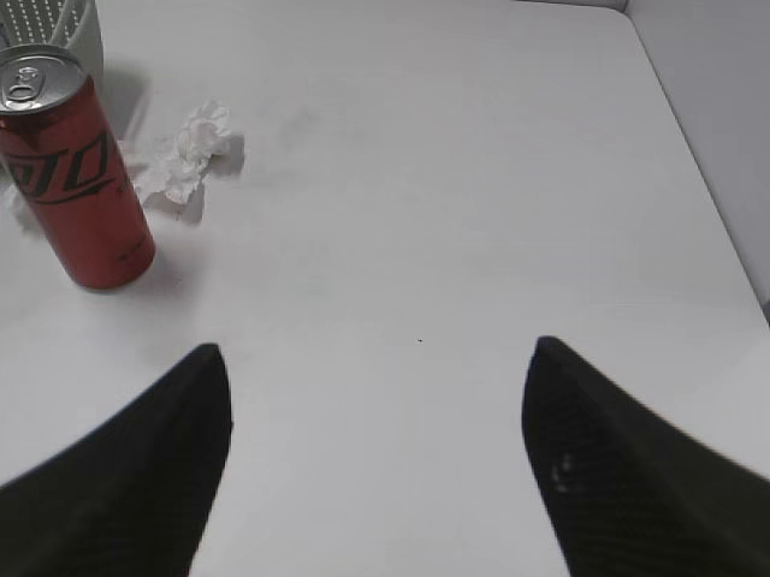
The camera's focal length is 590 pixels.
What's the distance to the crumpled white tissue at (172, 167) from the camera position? 17 inches
